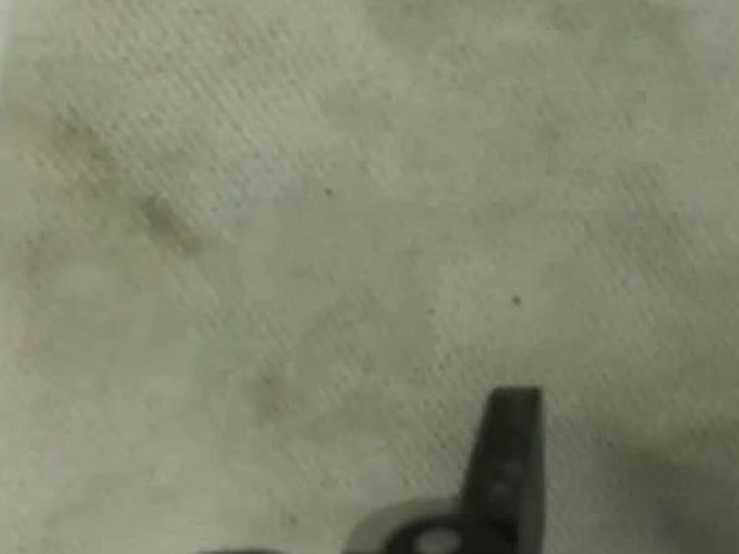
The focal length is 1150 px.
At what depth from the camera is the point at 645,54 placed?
18.4 centimetres

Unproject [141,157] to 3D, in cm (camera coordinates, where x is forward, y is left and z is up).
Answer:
(21.0, 3.7, 2.0)

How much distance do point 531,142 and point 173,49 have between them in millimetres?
61

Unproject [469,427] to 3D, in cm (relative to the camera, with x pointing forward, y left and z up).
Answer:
(21.0, -1.8, -2.7)

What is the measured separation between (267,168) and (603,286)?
0.061 m

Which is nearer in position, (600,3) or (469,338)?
(600,3)

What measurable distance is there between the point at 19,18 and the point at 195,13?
0.030 meters

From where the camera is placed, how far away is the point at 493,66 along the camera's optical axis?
0.627ft

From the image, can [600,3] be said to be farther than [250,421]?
No

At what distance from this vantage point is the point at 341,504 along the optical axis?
0.218 meters

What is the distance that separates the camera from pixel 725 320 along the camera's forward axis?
0.197m

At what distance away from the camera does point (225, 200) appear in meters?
0.208

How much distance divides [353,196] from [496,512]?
0.291 ft

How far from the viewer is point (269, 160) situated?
20.5 centimetres

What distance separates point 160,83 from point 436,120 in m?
0.047

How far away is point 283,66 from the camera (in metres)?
0.200

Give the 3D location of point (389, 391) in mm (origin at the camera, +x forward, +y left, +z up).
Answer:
(211, -4, -21)

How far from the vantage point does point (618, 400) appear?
205 millimetres

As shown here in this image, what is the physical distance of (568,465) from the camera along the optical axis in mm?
211

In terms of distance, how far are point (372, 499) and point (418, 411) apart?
0.064ft
